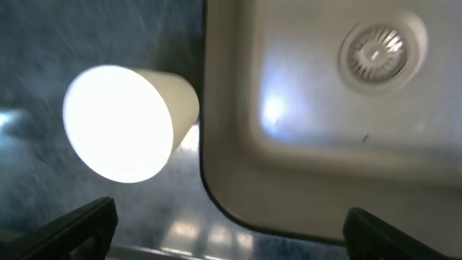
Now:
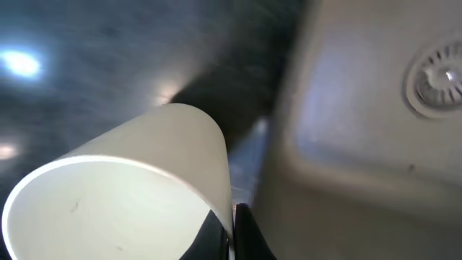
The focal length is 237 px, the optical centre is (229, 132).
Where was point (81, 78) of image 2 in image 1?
[70, 71]
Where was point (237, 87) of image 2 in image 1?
[171, 59]
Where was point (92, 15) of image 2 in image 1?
[75, 27]
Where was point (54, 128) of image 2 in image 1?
[54, 113]
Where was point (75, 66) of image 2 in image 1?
[66, 64]
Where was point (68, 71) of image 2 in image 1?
[62, 67]
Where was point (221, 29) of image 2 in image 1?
[155, 23]
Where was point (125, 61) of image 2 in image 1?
[98, 54]
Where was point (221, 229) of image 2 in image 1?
on the gripper
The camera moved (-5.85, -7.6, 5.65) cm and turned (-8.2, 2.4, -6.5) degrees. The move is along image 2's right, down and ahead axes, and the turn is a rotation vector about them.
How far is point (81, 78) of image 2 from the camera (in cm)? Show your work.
Match in image 1: (70, 71)
Lens distortion: small
Without the rotation = (70, 71) rotated by (8.2, -2.4, 6.5) degrees = (56, 10)
Disparity in y = 10 - 78 = -68 px
Pixels from centre = 10 - 132 = -122 px
Depth = (focal length * move down - pixels from centre * move ahead) / disparity = (237 * (-7.6) - (-122) * 5.65) / (-68) = (-1801.2 - (-689.3)) / (-68) = -1111.9 / (-68) = 16.4 cm
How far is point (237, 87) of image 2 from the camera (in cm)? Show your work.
Match in image 1: (171, 59)
Lens distortion: small
Without the rotation = (171, 59) rotated by (8.2, -2.4, 6.5) degrees = (168, 12)
Disparity in y = 12 - 87 = -75 px
Pixels from centre = 12 - 132 = -120 px
Depth = (focal length * move down - pixels from centre * move ahead) / disparity = (237 * (-7.6) - (-120) * 5.65) / (-75) = (-1801.2 - (-678)) / (-75) = -1123.2 / (-75) = 15.0 cm
